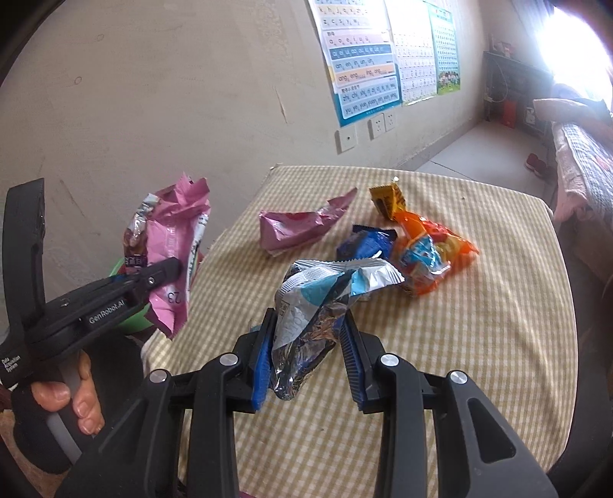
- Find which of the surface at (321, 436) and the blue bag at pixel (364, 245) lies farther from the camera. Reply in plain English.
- Of the surface at (321, 436) and the blue bag at pixel (364, 245), the one sitting further away is the blue bag at pixel (364, 245).
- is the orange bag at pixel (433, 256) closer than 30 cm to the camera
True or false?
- true
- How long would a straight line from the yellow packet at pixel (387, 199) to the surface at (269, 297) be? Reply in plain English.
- The distance of the yellow packet at pixel (387, 199) from the surface at (269, 297) is about 19 cm.
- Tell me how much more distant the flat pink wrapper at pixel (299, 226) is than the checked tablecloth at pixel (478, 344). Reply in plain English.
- With the checked tablecloth at pixel (478, 344) set to zero depth, the flat pink wrapper at pixel (299, 226) sits at 12 cm.
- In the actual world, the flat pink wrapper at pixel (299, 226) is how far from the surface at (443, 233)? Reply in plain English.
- The flat pink wrapper at pixel (299, 226) and the surface at (443, 233) are 17 cm apart.
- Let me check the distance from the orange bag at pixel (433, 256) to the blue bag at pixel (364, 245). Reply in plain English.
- The real-world distance between the orange bag at pixel (433, 256) and the blue bag at pixel (364, 245) is approximately 8 cm.
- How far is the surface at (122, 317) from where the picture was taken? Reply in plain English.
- The depth of the surface at (122, 317) is 10 cm.
